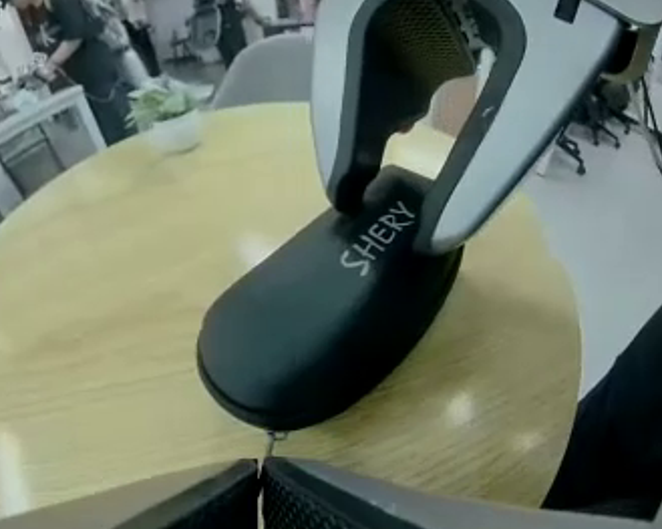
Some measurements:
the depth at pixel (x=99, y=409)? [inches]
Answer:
Roughly 4.6 inches
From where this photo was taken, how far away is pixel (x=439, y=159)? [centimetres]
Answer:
Roughly 30.7 centimetres
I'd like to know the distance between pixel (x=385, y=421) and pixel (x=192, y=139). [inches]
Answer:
Roughly 14.3 inches
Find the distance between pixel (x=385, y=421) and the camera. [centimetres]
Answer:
Roughly 12.6 centimetres
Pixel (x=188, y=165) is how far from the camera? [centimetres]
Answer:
Roughly 31.4 centimetres
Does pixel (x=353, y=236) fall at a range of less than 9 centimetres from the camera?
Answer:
No
